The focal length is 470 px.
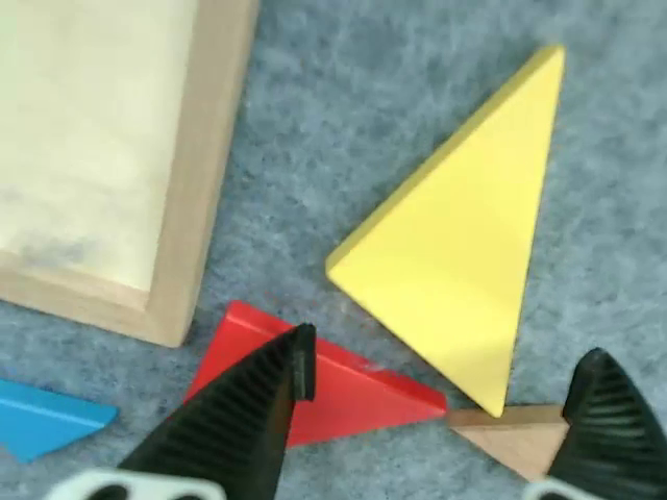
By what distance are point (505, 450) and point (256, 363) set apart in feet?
0.277

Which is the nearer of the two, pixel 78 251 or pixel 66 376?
pixel 78 251

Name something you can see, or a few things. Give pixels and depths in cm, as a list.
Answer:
- yellow triangle [459, 265]: 11.1 cm

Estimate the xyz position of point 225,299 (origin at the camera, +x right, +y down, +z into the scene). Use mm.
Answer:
(-33, 13, 130)

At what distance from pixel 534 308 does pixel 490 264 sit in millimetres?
25

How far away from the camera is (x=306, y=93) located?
4.11 inches

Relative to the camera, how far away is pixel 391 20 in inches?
3.83

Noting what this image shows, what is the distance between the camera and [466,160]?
101 mm

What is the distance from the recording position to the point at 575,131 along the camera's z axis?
0.106 m

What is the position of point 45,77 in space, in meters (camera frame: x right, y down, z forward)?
(-0.065, -0.038, 0.102)

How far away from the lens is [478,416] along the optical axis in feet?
0.460

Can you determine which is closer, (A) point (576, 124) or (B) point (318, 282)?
(A) point (576, 124)

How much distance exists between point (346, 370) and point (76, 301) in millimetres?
72

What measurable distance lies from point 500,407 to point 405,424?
31mm

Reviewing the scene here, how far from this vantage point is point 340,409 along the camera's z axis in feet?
0.436

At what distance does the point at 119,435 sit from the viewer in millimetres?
154

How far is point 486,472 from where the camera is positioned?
15.4 cm

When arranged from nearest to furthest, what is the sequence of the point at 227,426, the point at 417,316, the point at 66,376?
the point at 227,426
the point at 417,316
the point at 66,376
